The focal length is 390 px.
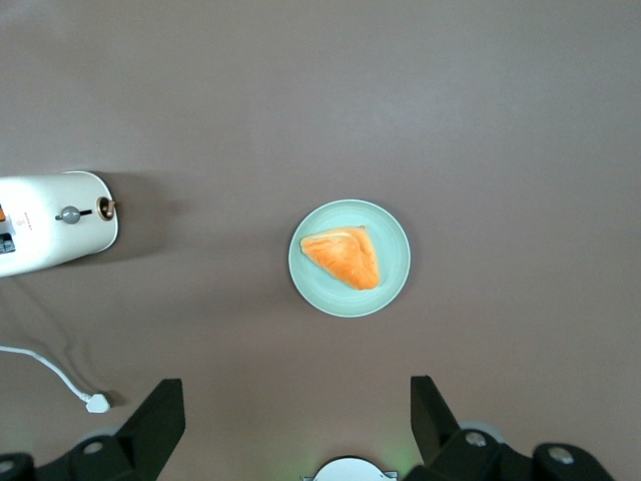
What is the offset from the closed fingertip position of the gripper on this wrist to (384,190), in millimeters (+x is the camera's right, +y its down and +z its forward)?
(107, -136, 479)

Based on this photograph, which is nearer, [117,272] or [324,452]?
[117,272]

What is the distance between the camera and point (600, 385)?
690 millimetres

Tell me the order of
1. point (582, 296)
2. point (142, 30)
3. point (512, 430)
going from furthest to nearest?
point (512, 430) > point (582, 296) > point (142, 30)

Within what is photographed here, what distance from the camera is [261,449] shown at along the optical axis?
735 millimetres

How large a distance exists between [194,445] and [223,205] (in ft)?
1.537

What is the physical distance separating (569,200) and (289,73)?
0.498 metres

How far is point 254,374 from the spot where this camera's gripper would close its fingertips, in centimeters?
59.3

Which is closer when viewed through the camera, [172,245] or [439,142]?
[439,142]

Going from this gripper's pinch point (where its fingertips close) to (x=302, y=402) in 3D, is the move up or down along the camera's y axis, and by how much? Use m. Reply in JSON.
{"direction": "down", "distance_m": 0.245}

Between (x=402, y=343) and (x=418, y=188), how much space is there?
0.894ft

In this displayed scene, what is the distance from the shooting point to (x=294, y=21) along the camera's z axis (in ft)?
1.935

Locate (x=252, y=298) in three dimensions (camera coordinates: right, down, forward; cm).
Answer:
(-12.6, 9.9, 67.7)

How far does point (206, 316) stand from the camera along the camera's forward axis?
68.6 cm

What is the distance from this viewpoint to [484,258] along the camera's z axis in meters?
0.651

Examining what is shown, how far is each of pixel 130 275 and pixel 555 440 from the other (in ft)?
2.734

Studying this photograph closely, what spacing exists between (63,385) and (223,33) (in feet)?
2.281

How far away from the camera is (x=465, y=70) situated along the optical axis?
596mm

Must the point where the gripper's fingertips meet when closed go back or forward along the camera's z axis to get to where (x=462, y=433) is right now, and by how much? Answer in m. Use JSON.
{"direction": "back", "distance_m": 0.056}

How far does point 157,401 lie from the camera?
0.394 feet

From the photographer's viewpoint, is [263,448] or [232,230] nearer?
[232,230]

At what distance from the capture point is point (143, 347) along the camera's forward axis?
27.61 inches

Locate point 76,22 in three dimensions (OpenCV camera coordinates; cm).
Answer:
(-39.0, -34.4, 60.0)

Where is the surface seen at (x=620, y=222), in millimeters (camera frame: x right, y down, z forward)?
(490, -31, 633)

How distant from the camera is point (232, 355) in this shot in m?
0.699

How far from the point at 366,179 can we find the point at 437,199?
0.122 meters

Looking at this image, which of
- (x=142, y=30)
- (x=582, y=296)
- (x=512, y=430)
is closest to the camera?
(x=142, y=30)
